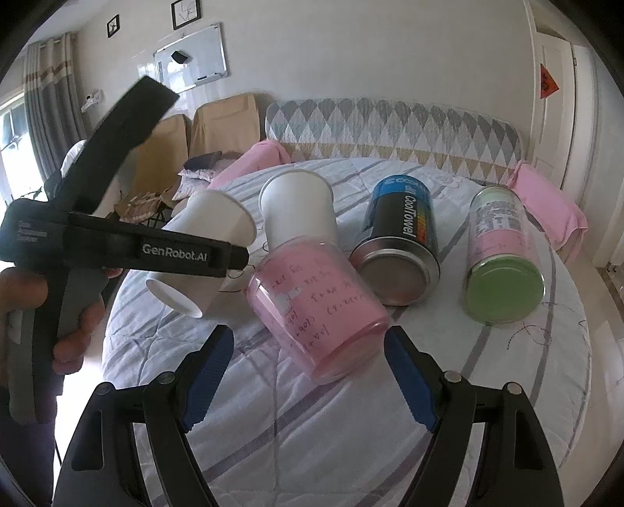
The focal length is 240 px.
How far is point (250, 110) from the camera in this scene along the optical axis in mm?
1191

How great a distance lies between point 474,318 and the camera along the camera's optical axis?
0.149 meters

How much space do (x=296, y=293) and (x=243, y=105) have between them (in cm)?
151.3

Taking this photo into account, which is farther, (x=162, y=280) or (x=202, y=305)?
(x=202, y=305)

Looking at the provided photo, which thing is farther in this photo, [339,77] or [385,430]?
[339,77]

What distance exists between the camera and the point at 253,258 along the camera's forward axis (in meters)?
0.225

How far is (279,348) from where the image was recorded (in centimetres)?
15.4

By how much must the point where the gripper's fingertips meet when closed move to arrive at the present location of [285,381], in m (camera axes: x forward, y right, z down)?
(0.006, -0.015, 0.033)

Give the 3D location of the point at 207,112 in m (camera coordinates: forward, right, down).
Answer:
(1.243, -0.660, -1.019)

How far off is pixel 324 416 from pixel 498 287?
0.455ft

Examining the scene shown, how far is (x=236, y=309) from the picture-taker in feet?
0.595

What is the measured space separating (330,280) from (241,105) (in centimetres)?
151.7

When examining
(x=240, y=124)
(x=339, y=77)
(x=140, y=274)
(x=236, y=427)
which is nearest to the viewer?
(x=236, y=427)

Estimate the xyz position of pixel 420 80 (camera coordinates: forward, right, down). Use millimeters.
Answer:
(958, 652, -1083)

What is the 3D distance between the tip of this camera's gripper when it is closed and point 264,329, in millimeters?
50

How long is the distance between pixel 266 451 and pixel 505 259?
182mm

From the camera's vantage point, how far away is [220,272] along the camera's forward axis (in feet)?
0.391

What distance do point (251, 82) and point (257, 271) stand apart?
1552mm

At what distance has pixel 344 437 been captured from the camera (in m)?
0.106

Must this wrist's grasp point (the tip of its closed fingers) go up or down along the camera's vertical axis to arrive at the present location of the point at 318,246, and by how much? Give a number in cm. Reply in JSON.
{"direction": "up", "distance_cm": 4.8}

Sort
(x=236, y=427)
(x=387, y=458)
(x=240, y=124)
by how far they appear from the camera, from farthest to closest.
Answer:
(x=240, y=124) → (x=236, y=427) → (x=387, y=458)

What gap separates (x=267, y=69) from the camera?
1.067 metres

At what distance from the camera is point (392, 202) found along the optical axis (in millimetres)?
169

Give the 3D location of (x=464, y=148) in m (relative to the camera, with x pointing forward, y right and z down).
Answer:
(1.010, 0.873, -0.661)

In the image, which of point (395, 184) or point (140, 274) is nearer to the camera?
point (395, 184)

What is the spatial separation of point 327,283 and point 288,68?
1.506 meters

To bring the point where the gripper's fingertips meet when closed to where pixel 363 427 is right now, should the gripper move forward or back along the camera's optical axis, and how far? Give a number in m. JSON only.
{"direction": "back", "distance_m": 0.021}
